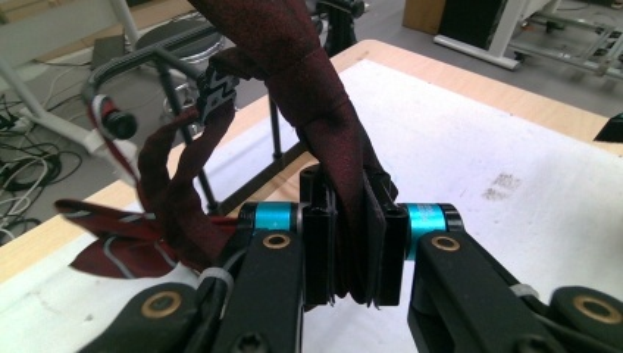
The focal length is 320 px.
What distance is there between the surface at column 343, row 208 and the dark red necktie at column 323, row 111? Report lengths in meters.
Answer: 0.03 meters
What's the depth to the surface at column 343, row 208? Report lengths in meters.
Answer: 0.09 meters
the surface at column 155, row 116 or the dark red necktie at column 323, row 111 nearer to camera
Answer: the dark red necktie at column 323, row 111
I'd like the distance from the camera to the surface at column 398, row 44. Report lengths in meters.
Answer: 2.00 meters
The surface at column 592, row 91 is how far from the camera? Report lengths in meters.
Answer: 1.63 meters
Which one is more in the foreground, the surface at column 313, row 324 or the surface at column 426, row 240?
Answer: the surface at column 426, row 240
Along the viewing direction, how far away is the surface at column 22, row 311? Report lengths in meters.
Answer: 0.27 meters
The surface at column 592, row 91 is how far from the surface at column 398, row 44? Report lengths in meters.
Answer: 1.05 meters
